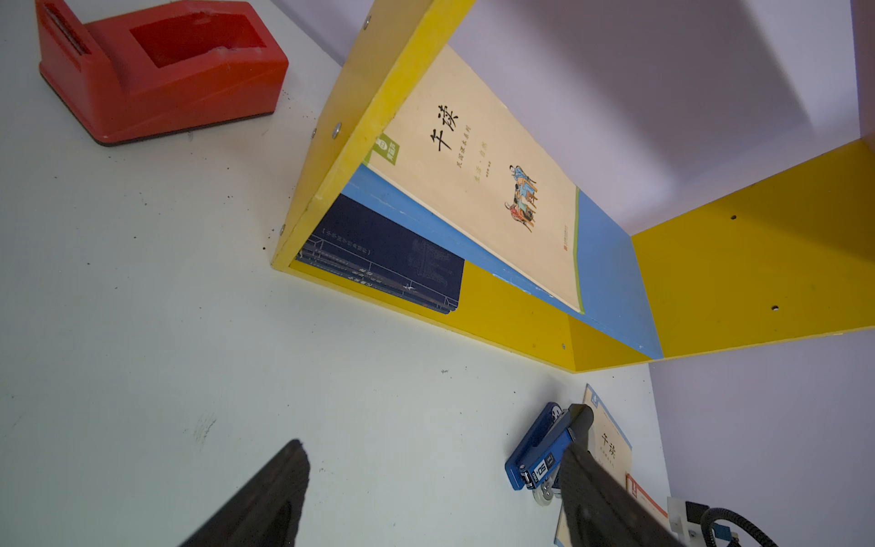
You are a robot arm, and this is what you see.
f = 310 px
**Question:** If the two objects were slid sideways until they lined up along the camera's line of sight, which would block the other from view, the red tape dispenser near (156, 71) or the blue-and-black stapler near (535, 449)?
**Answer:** The red tape dispenser.

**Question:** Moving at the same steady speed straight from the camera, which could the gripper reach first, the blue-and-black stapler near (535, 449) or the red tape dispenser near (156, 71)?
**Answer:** The red tape dispenser.

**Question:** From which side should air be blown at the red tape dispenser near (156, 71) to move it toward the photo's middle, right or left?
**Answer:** Left.

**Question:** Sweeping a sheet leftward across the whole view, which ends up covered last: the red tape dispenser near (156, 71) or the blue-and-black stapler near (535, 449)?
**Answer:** The red tape dispenser.

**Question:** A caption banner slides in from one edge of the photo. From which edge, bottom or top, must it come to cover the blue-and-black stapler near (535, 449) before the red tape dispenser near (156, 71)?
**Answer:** Bottom.

